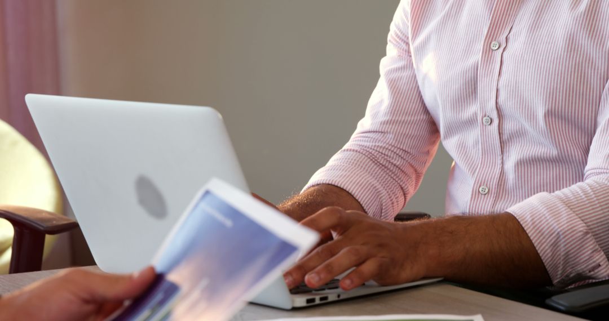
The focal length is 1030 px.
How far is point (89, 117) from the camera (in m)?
1.043
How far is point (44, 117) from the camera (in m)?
1.117
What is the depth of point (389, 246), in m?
1.153
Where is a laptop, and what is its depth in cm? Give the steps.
Pixel: (147, 178)
Opposite edges: (25, 99), (427, 282)
Size in pixels = √((427 − 25)² + (282 − 99)²) = 442 px
Physical size ≈ 44.0 cm
Depth = focal length × physical size / size in pixels = 1030 × 44.0 / 442 = 102.5 cm
